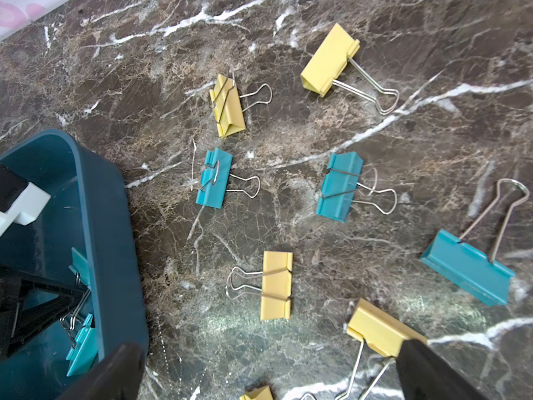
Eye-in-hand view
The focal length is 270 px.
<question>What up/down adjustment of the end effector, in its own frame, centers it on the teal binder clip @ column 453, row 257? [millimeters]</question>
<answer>It's 26 millimeters down.</answer>
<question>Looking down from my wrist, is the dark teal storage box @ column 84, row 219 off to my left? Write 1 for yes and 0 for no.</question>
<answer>1</answer>
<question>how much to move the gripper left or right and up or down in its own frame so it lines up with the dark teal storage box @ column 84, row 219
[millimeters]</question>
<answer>Go 151 millimeters left and 20 millimeters down.</answer>
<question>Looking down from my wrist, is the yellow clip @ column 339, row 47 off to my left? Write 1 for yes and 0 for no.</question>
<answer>0</answer>
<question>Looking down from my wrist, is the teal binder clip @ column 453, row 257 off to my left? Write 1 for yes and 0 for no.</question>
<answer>0</answer>
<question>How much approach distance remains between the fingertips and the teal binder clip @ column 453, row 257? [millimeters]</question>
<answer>Still 89 millimeters.</answer>
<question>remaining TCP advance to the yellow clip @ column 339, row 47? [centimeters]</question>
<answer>20.2 centimeters forward.</answer>
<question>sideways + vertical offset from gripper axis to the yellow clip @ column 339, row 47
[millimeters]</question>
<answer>It's 61 millimeters right and 98 millimeters up in the gripper's frame.</answer>
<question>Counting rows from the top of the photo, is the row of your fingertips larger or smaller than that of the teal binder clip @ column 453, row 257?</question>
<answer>The row number is larger for the fingertips.</answer>
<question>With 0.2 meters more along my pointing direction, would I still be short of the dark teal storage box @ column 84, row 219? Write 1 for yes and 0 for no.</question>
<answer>0</answer>
